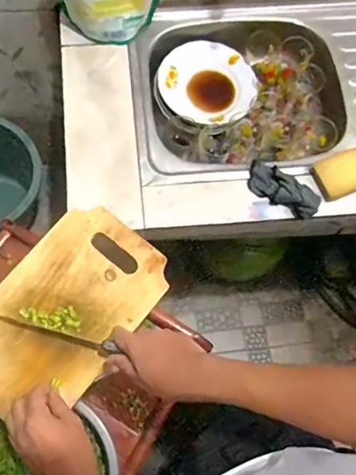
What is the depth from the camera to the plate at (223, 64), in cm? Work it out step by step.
Edges: (155, 81), (257, 81)
Physical size parallel to the image plane ~ 21.3 cm
Size in pixels = 257 - 155 = 102 px
Focal length ~ 460 px
Depth = focal length * physical size / size in pixels = 460 * 21.3 / 102 = 96.1 cm
